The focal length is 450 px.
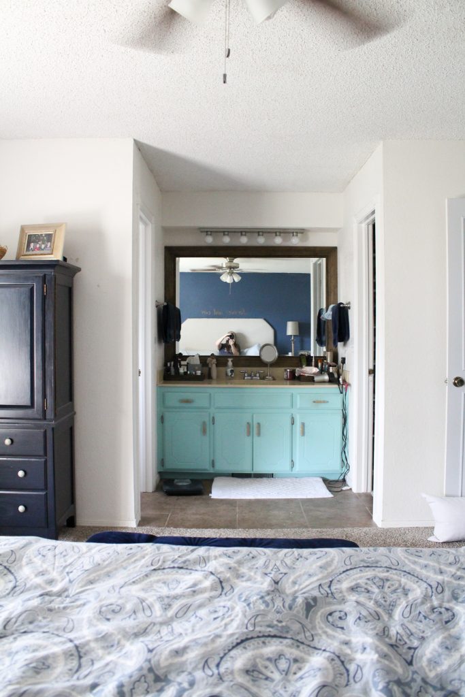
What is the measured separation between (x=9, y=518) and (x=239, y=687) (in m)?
2.29

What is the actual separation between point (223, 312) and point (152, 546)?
321 cm

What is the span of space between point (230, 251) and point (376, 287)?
1.74 meters

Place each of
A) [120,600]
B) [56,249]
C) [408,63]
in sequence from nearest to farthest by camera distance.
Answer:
[120,600], [408,63], [56,249]

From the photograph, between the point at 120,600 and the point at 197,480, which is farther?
the point at 197,480

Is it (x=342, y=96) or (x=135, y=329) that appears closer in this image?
(x=342, y=96)

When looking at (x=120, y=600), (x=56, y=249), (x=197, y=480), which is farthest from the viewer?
(x=197, y=480)

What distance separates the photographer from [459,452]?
9.52 feet

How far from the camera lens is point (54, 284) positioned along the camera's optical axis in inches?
104

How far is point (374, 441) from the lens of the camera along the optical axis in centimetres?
320

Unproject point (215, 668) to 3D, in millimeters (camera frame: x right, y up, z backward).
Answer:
(-34, -645, -898)

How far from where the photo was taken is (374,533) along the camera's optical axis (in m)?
2.92

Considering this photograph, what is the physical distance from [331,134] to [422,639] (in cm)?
278

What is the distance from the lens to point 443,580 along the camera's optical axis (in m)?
1.21

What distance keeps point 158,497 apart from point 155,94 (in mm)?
2837

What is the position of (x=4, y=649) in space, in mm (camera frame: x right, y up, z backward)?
(-488, -644, -953)

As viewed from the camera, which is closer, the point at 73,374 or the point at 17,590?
the point at 17,590

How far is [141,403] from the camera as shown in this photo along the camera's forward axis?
367 centimetres

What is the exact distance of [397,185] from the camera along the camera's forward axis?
2.95 meters

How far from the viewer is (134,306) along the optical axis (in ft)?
9.83

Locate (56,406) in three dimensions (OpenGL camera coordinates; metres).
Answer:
(-1.06, -0.35, -2.67)

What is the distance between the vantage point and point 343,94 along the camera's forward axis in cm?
238

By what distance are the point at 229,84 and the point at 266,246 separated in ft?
7.07
